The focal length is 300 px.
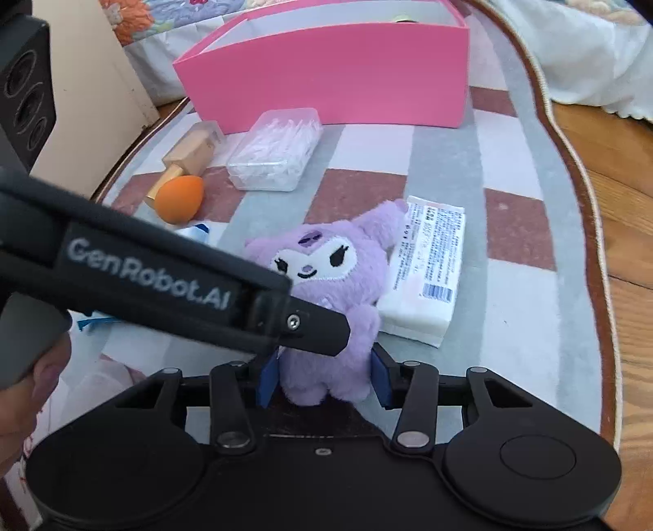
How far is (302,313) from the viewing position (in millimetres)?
98

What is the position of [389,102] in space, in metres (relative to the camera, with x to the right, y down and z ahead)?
(0.062, -0.168, 0.244)

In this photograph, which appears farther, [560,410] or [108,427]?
[560,410]

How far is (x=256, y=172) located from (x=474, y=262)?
0.587 ft

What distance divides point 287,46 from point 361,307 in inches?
9.06

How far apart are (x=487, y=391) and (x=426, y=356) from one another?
0.088 meters

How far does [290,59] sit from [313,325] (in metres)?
0.243

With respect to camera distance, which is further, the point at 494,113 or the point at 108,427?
the point at 494,113

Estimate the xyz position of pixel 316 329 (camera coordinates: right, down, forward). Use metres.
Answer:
(-0.003, 0.016, 0.106)

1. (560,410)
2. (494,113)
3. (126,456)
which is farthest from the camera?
(494,113)

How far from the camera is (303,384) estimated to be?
13.8cm

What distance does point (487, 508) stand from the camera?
0.034 meters

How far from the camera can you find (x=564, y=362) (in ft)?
0.453

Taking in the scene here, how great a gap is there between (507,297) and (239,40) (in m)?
0.452

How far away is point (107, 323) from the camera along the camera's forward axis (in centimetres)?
21.0

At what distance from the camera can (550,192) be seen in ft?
0.652

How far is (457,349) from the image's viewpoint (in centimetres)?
15.8

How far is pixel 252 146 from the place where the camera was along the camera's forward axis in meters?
0.241

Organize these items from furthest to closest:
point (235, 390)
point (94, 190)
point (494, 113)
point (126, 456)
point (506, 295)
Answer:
point (94, 190) > point (494, 113) > point (506, 295) > point (235, 390) > point (126, 456)

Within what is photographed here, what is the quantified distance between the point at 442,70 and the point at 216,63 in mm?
209

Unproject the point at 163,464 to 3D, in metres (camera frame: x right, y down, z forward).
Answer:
(-0.031, 0.035, 0.045)

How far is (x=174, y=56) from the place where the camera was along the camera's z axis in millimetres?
361

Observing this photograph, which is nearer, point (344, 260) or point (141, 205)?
point (344, 260)
